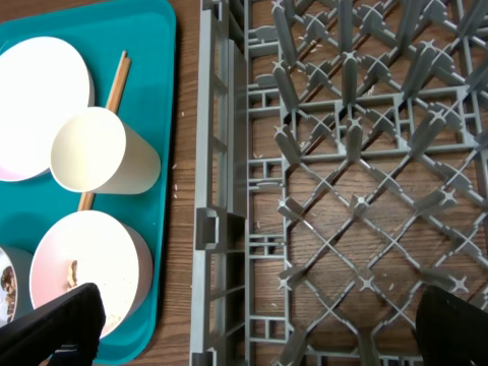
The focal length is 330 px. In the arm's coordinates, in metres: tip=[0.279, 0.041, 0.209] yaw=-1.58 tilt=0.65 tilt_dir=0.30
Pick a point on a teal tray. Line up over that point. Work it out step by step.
Teal tray: at (4, 212)
Going straight down, the gripper lands at: (312, 263)
Offset right in the picture ≈ -0.375 m
Offset up in the picture ≈ 0.053 m
Picture right, in the arm's axes = (cos(yaw), sin(yaw)) = (cos(-1.58), sin(-1.58)) = (-0.009, -1.000)
Picture up, in the arm's axes = (-sin(yaw), cos(yaw)) = (1.000, -0.009)
Move = offset right * picture right + offset up * picture up = -0.375 * (-0.009, -1.000) + 0.053 * (1.000, -0.009) = (0.056, 0.375) m
New position = tip + move = (0.279, 0.041) + (0.056, 0.375) = (0.335, 0.416) m
Distance to move = sqrt(0.056^2 + 0.375^2) = 0.379 m
Lined up before the move (within 0.02 m)? 0.379 >= 0.02, so no
